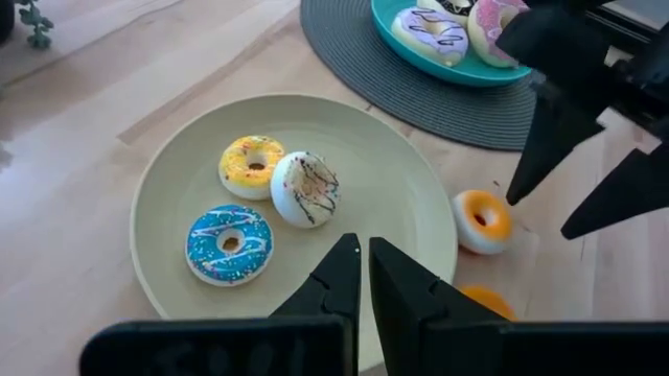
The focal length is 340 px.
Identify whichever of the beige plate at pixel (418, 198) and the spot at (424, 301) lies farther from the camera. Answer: The beige plate at pixel (418, 198) is deeper.
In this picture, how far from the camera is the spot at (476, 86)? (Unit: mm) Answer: Estimated at 342 millimeters.
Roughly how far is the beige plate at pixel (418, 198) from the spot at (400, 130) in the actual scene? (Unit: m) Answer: I'd say 0.083 meters.
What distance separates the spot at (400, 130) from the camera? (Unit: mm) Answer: Roughly 302 millimeters.
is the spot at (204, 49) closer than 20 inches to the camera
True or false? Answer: true
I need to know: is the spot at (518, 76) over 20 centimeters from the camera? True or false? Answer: true
